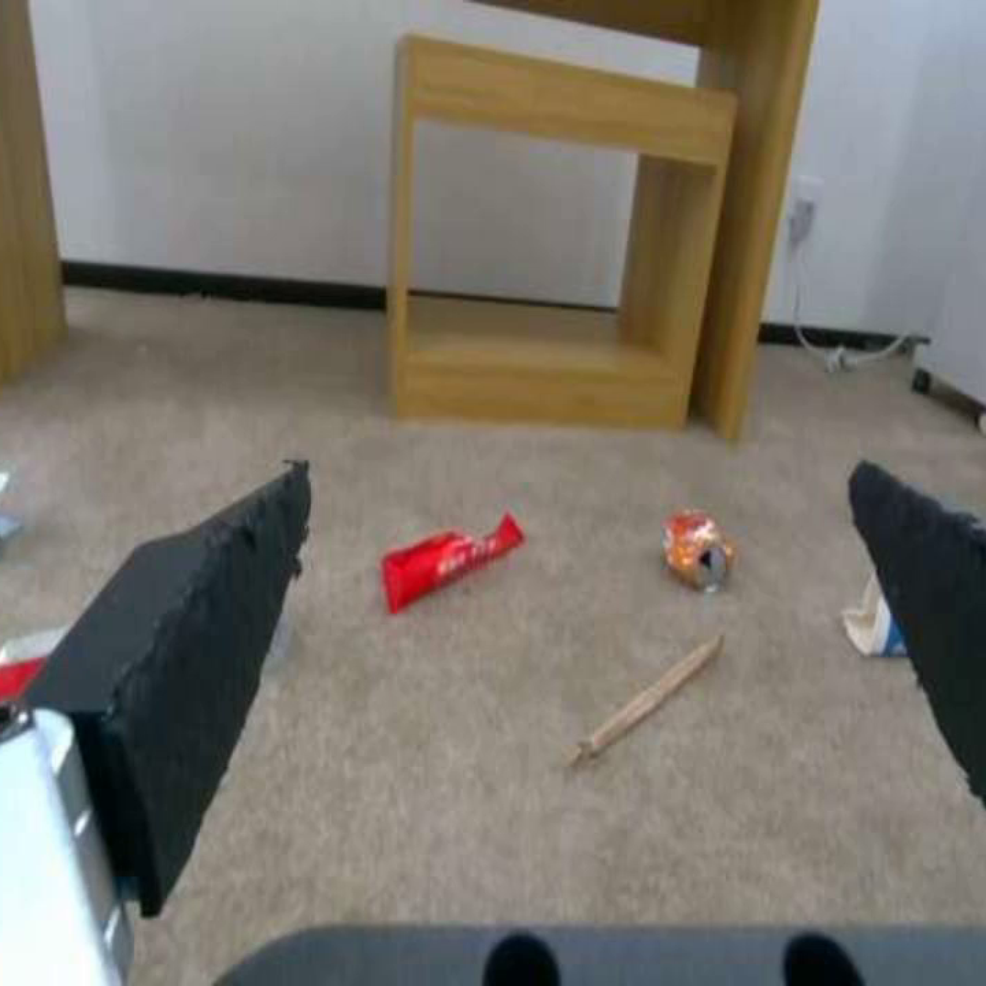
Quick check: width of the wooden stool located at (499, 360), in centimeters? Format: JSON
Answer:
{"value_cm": 58.6}
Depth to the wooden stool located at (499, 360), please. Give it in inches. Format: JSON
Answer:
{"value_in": 48.1}
